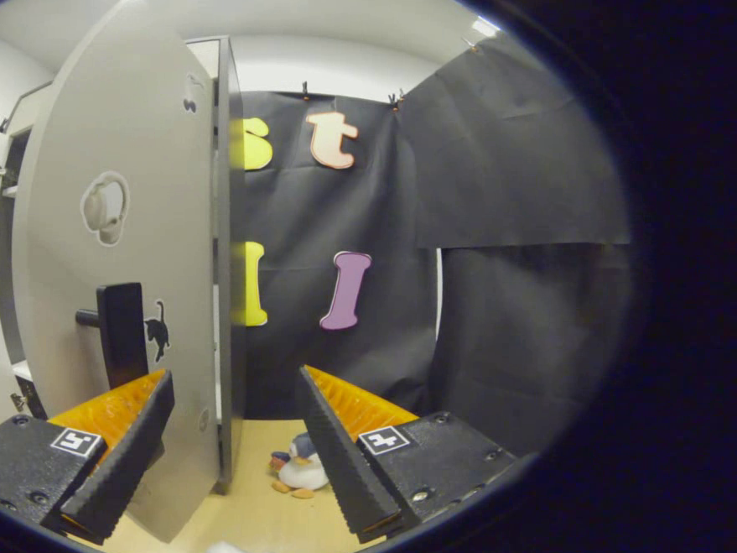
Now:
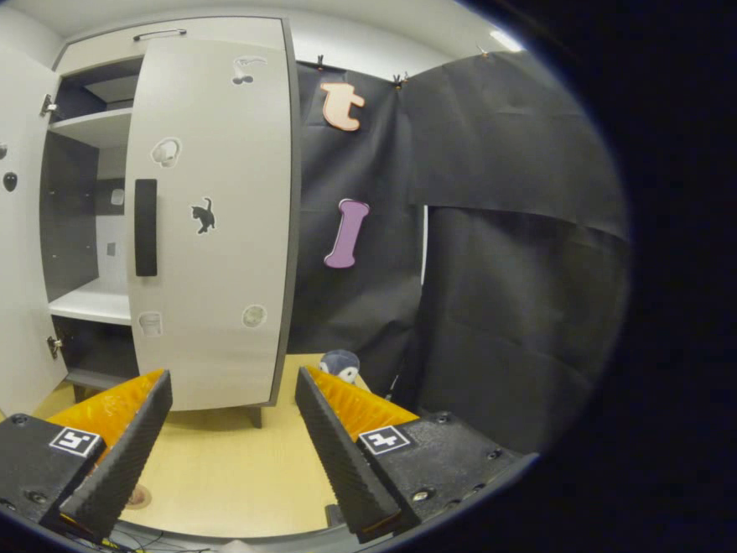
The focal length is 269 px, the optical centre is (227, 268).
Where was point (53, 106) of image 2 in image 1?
[3, 170]
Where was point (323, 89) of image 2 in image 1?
[309, 122]
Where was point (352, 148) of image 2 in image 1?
[347, 189]
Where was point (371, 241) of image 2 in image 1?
[375, 296]
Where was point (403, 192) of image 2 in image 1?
[411, 235]
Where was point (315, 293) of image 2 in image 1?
[311, 358]
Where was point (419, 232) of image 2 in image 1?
[431, 279]
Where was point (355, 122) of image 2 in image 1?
[348, 158]
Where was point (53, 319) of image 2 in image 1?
[17, 379]
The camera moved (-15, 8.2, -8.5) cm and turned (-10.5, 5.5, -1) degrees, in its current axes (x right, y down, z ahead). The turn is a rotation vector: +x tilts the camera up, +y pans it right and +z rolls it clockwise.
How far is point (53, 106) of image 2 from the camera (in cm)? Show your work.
Match in image 1: (3, 170)
Lens distortion: too large to triangulate
Depth ≈ 38.8 cm
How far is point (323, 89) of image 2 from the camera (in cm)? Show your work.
Match in image 1: (309, 122)
Lens distortion: too large to triangulate
Depth ≈ 83.3 cm
